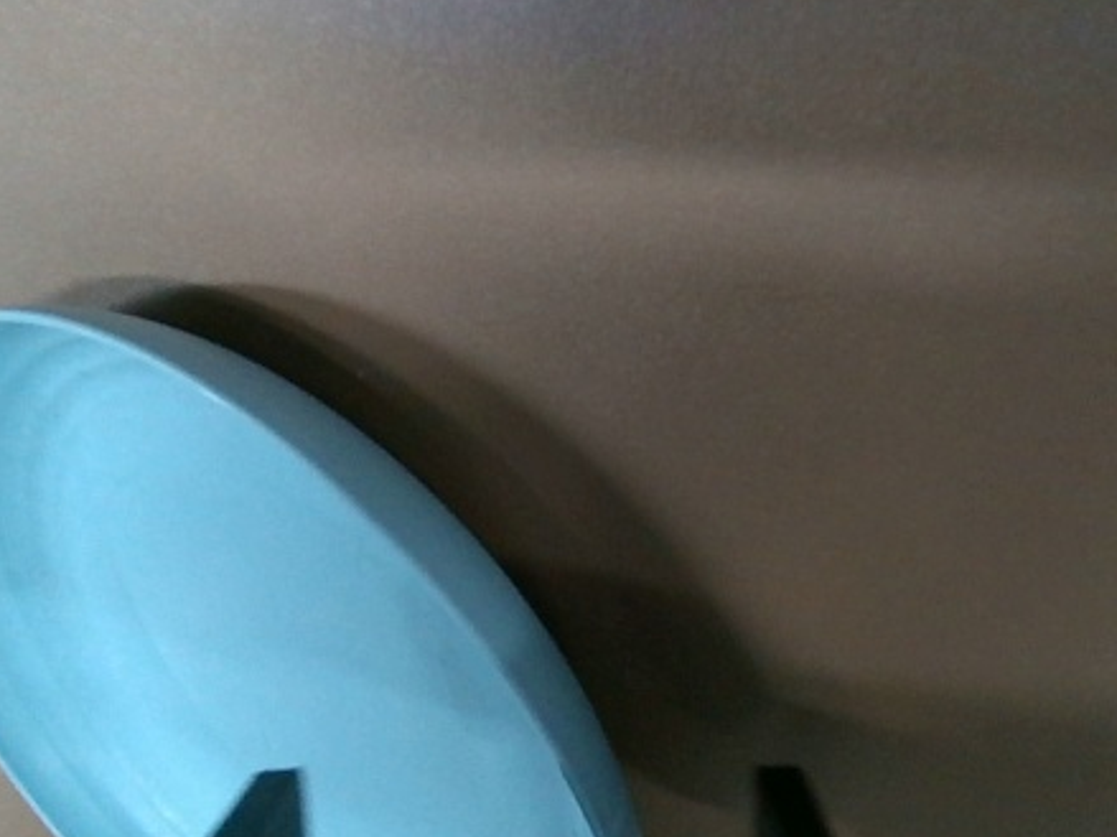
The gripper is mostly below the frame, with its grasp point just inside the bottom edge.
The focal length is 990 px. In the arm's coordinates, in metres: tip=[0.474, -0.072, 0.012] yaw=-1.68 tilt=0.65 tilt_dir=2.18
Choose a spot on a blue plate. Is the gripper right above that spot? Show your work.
Blue plate: at (179, 588)
Where the gripper would land: (598, 709)
Offset right in the image ~ -0.109 m
Offset up in the image ~ -0.010 m (measured parallel to the ground, though from here the point appears above the landing spot)
Image right, in the arm's axes = (cos(yaw), sin(yaw)) = (cos(-1.68), sin(-1.68)) = (-0.109, -0.994)
Image up, in the arm's axes = (-sin(yaw), cos(yaw)) = (0.994, -0.109)
Move = offset right * image right + offset up * image up = -0.109 * (-0.109, -0.994) + (-0.010) * (0.994, -0.109) = (0.002, 0.109) m
New position = tip + move = (0.474, -0.072) + (0.002, 0.109) = (0.476, 0.037) m
Distance to move = sqrt(0.002**2 + 0.109**2) = 0.109 m
Lined up (within 0.02 m)? 0.109 >= 0.02, so no
